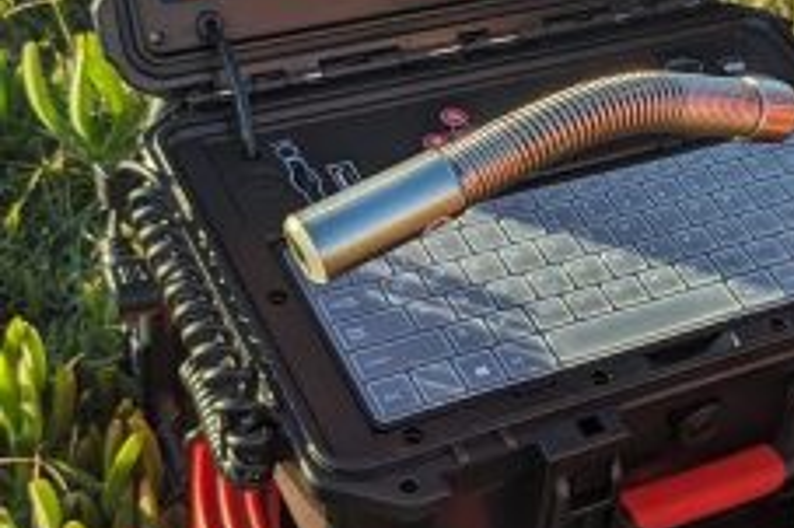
what depth is the keyboard key at x=641, y=323 at -> 46.4 inches
